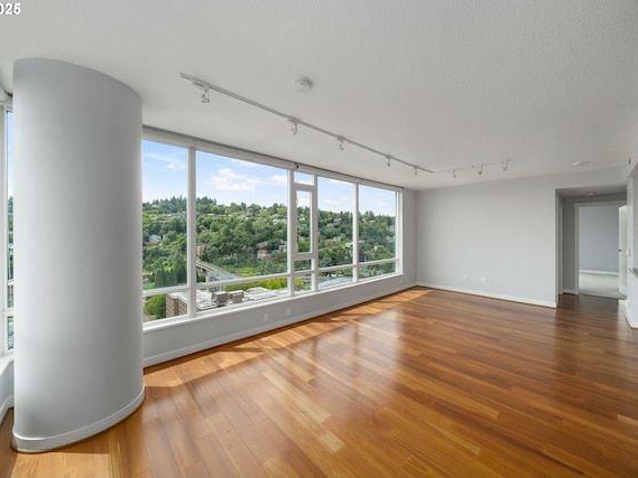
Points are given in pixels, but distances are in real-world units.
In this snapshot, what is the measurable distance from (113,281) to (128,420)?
1092 mm

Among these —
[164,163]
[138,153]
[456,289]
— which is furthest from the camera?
[456,289]

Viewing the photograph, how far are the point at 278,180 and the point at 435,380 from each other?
134 inches

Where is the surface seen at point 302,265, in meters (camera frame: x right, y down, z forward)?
(-0.28, 0.46, 4.61)

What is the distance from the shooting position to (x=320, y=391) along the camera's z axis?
2436mm

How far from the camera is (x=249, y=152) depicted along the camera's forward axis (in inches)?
151

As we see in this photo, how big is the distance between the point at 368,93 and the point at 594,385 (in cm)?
339

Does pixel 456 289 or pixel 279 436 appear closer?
pixel 279 436

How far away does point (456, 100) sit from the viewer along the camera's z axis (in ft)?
7.36

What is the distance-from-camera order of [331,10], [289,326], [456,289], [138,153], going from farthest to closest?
[456,289], [289,326], [138,153], [331,10]

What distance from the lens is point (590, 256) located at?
905cm

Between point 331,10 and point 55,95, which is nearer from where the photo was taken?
point 331,10

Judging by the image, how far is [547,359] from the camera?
115 inches

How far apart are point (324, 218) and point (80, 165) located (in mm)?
3516

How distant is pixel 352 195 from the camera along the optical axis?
5.55m

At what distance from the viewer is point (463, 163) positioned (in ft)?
14.2

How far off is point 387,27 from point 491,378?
3.10m

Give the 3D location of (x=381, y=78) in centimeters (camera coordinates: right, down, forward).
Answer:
(47, -120, 197)

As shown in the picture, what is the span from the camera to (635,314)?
3.83 meters

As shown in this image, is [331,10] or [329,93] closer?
[331,10]

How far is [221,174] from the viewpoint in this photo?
3.67 meters

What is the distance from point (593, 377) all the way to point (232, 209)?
14.8 ft

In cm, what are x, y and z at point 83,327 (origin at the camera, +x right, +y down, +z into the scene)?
(-166, 62, 195)
